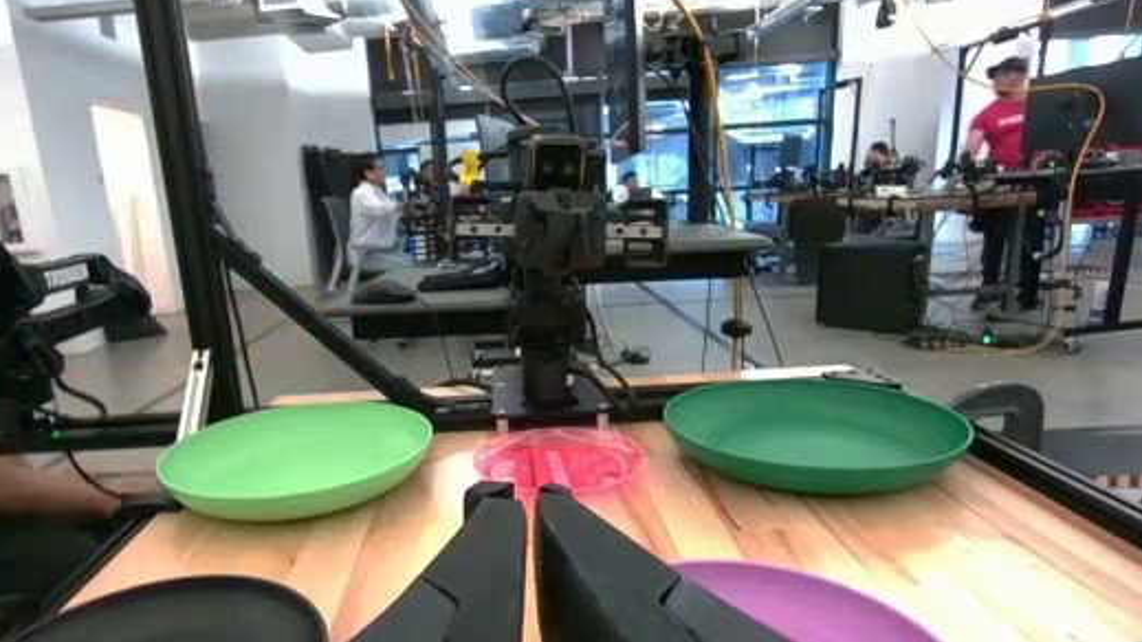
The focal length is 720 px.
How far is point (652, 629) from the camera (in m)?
0.064
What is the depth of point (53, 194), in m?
4.958
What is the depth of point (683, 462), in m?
0.647
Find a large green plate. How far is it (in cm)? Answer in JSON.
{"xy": [804, 434], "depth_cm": 67.8}
